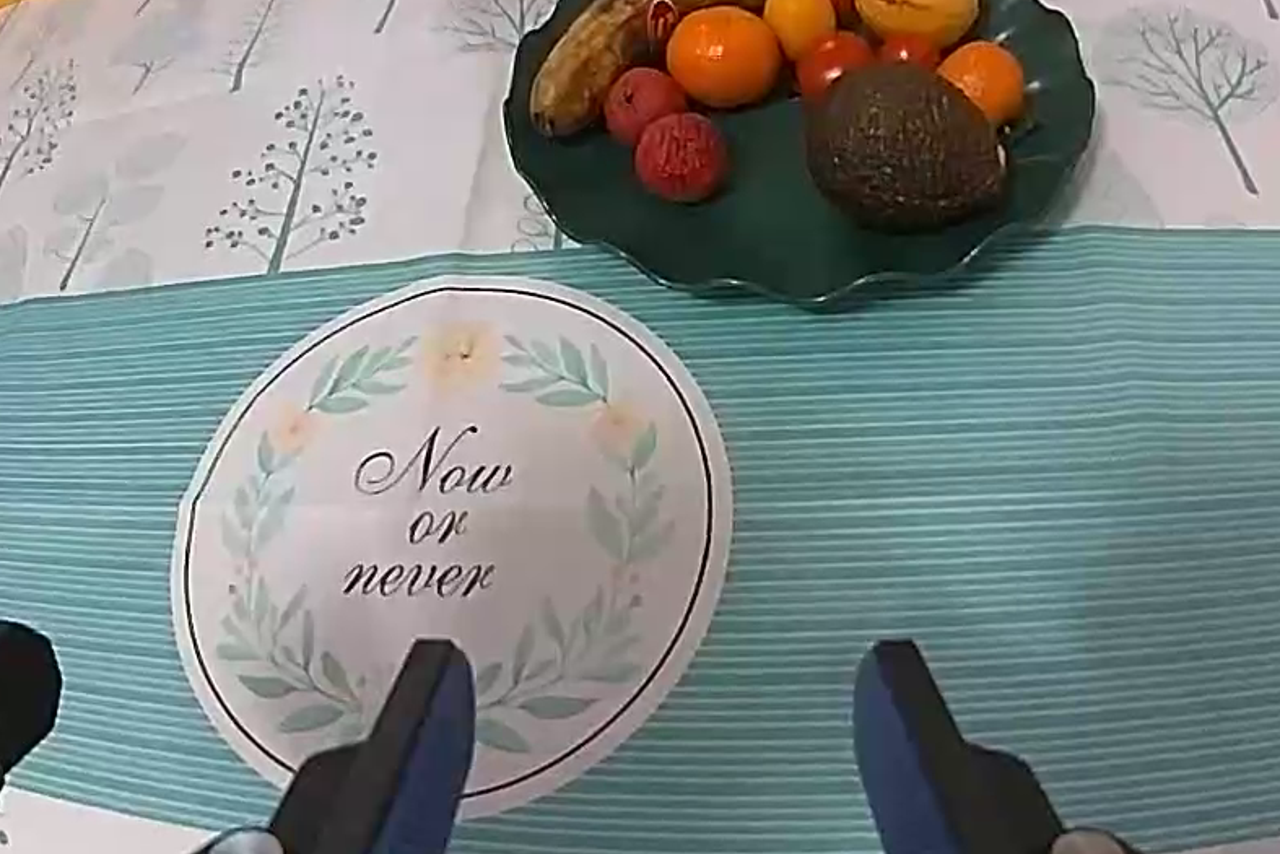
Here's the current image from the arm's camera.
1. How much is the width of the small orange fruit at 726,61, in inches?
Looks like 2 in.
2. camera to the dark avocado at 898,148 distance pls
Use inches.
Depth: 13 in.
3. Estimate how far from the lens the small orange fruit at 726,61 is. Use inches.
The camera is 15 in from the small orange fruit at 726,61.
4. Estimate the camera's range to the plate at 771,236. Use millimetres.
366 mm from the camera.
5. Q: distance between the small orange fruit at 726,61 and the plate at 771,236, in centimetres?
My estimate is 8 cm.
